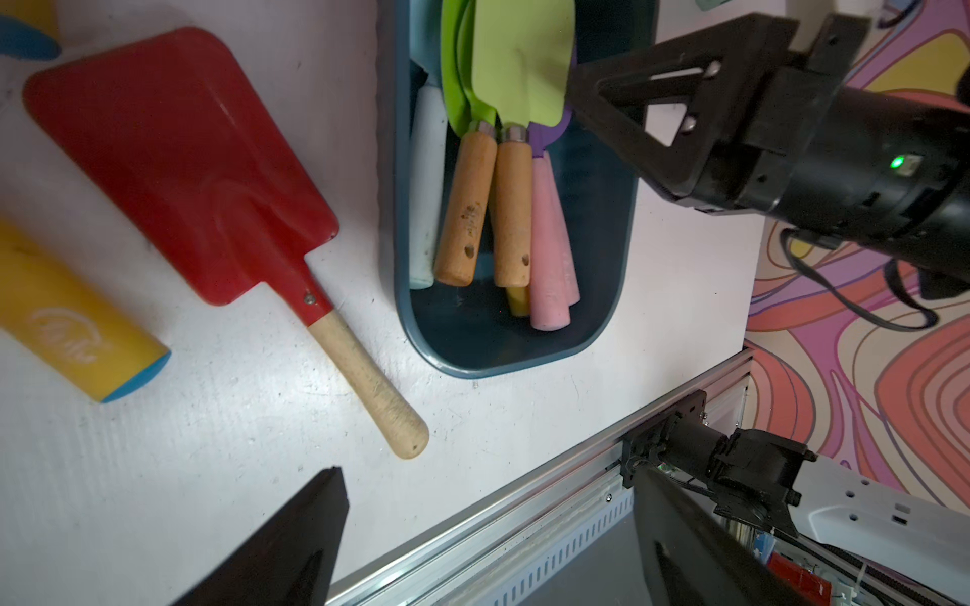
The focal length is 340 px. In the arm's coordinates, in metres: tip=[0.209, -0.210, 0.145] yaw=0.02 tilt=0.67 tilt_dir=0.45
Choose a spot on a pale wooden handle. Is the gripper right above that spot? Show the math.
Pale wooden handle: pixel (369, 386)
Spot straight below the gripper: (368, 363)
Error right in the picture: about -0.001 m
Error up in the picture: about -0.011 m
Picture right, in the arm's axes = (cos(yaw), sin(yaw)) = (cos(0.02), sin(0.02)) = (1.000, 0.020)
Picture up, in the arm's axes = (-sin(yaw), cos(yaw)) = (-0.020, 1.000)
Move = error right * picture right + error up * picture up = -0.001 * (1.000, 0.020) + (-0.011) * (-0.020, 1.000) = (-0.001, -0.011) m
New position = tip + move = (0.209, -0.210) + (-0.001, -0.011) = (0.208, -0.221) m
Distance to move = sqrt((-0.001)^2 + (-0.011)^2) = 0.011 m
Lined up (within 0.02 m)? 0.011 < 0.02, so yes
